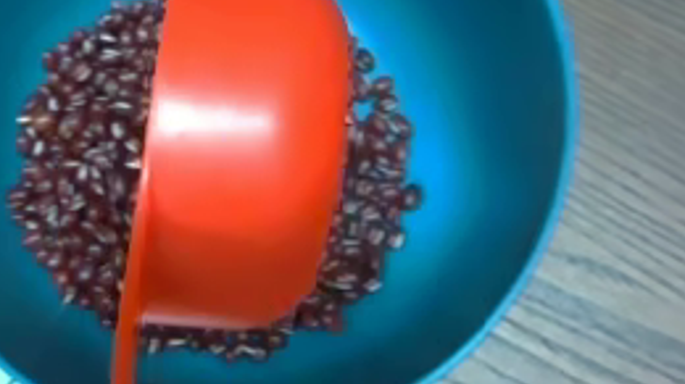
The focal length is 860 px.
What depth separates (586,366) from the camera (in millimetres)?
302

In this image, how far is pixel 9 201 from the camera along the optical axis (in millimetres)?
245

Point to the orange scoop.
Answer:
[243,156]

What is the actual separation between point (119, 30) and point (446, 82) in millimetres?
101

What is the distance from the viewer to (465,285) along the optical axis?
0.743 ft

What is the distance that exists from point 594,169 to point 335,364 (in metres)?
0.124

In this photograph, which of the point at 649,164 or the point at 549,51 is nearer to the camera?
the point at 549,51

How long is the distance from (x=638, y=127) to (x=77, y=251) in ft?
0.635

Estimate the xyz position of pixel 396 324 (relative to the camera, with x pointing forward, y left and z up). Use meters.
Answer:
(0.242, -0.013, -0.036)

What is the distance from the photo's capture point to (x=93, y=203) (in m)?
0.247

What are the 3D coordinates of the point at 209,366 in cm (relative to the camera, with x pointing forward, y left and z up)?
(24.8, 3.9, -5.1)

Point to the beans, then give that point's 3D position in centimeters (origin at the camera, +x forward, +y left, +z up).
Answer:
(64, 156), at (25.1, 8.5, 1.1)

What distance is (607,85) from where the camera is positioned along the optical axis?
0.321 m

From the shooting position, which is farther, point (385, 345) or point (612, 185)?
point (612, 185)

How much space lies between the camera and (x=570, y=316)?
30.5 cm

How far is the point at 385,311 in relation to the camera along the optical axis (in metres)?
0.251

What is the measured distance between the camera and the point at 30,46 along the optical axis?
25.5 cm

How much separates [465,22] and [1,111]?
0.138 metres

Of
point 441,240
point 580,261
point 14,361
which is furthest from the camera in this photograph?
point 580,261
